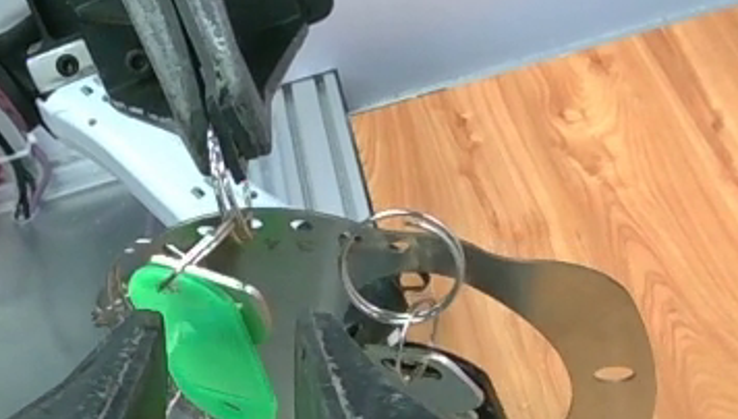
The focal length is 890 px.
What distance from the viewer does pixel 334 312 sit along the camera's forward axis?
16.2 centimetres

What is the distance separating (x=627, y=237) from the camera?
647mm

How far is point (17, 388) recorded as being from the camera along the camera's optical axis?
2.144 ft

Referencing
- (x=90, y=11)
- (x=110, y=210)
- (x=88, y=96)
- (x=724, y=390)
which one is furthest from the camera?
(x=110, y=210)

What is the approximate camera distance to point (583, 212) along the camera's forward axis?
66.6 centimetres

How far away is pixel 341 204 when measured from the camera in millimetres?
705

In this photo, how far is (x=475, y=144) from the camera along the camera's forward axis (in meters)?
0.724

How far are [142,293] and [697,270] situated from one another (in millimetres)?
533

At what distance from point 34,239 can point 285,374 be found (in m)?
0.650

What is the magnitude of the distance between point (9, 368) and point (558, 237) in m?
0.428

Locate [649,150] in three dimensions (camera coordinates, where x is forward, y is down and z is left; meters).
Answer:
(0.689, -0.043, -0.201)

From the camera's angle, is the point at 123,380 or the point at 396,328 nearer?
the point at 123,380

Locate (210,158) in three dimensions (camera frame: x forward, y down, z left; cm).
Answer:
(14.9, -0.9, 2.7)

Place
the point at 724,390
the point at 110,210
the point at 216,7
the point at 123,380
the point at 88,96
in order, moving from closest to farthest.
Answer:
the point at 123,380 < the point at 216,7 < the point at 88,96 < the point at 724,390 < the point at 110,210

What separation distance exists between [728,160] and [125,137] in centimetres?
42.4

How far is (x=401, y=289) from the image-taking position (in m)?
0.170

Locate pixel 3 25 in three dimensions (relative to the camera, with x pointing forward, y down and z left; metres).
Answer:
(0.490, -0.106, 0.212)

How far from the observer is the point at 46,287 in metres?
0.710

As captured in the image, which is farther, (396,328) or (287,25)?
(287,25)

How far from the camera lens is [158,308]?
151 millimetres

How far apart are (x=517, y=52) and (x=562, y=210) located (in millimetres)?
205

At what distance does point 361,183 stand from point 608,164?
0.599 ft

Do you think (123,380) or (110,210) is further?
(110,210)
